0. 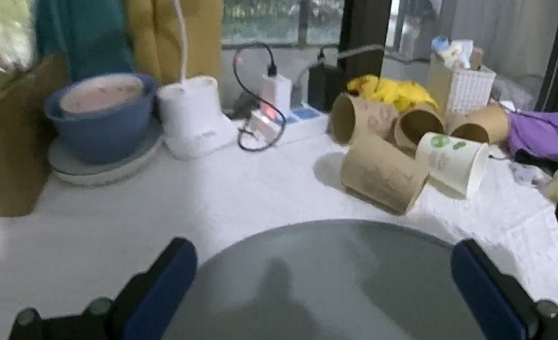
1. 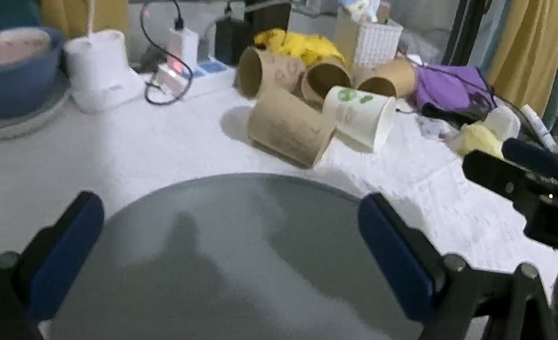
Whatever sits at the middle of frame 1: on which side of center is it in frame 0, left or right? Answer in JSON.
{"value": "right"}
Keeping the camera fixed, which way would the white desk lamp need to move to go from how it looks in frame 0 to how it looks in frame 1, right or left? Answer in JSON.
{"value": "left"}
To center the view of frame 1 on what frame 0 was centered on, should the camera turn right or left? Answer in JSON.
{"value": "left"}
